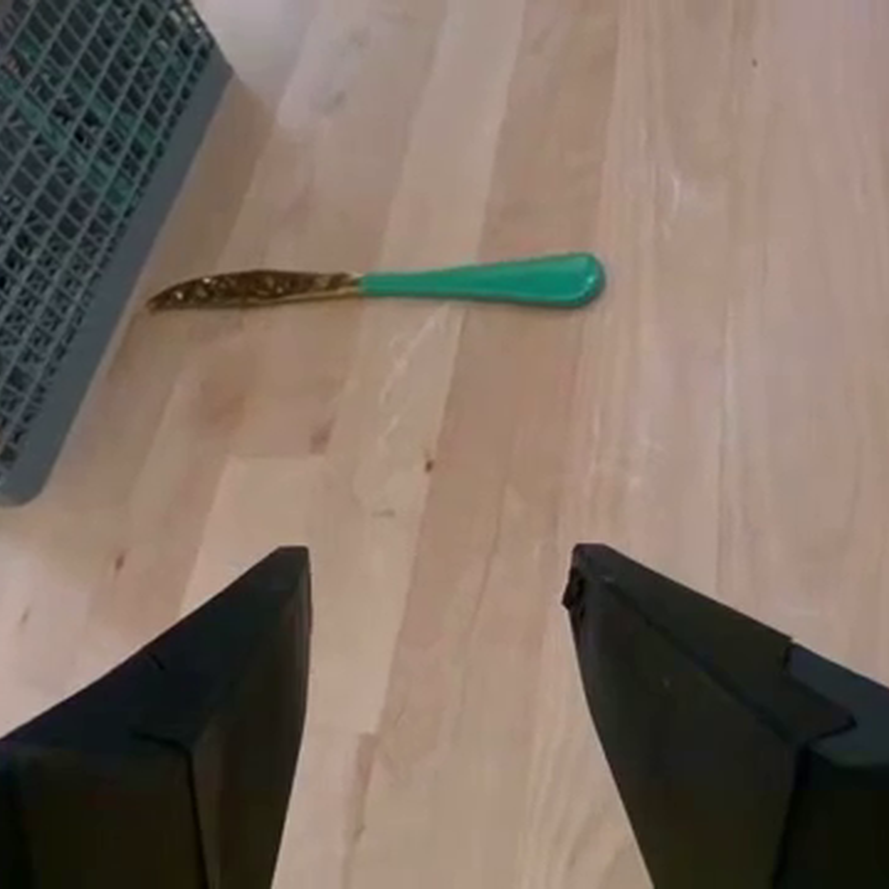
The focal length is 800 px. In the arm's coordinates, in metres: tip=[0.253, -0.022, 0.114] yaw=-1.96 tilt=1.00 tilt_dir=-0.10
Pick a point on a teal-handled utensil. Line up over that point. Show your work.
Teal-handled utensil: at (551, 282)
Going straight down, the gripper lands at: (606, 779)
Offset right in the picture ≈ 0.011 m, ignoring height (the point only appears left of the landing spot because of the viewpoint)
Offset up in the picture ≈ 0.168 m
Picture right, in the arm's axes = (cos(yaw), sin(yaw)) = (cos(-1.96), sin(-1.96)) = (-0.379, -0.925)
Picture up, in the arm's axes = (-sin(yaw), cos(yaw)) = (0.925, -0.379)
Move = offset right * picture right + offset up * picture up = 0.011 * (-0.379, -0.925) + 0.168 * (0.925, -0.379) = (0.151, -0.074) m
New position = tip + move = (0.253, -0.022) + (0.151, -0.074) = (0.404, -0.096) m
Length of the move = sqrt(0.151^2 + (-0.074)^2) = 0.168 m
Lined up before the move (within 0.02 m)? 0.168 >= 0.02, so no
